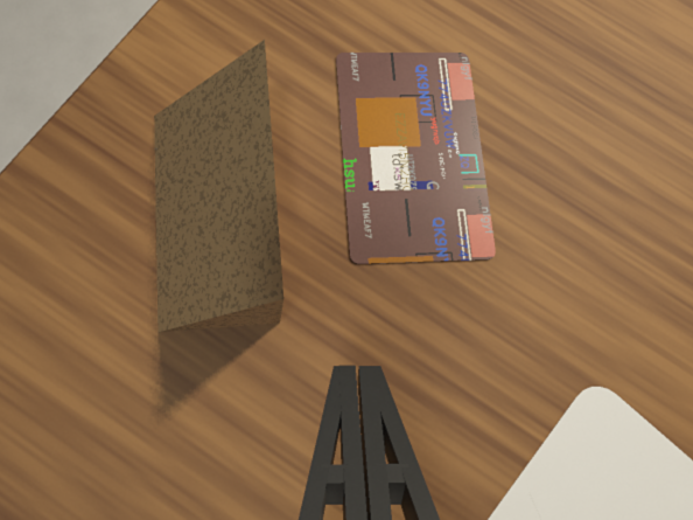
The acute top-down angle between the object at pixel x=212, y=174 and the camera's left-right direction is 84°.
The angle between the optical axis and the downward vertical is 16°.
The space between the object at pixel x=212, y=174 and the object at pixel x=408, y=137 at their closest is 0.027m.
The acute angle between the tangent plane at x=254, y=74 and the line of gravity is 42°.
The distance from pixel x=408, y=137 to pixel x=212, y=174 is 0.080m.
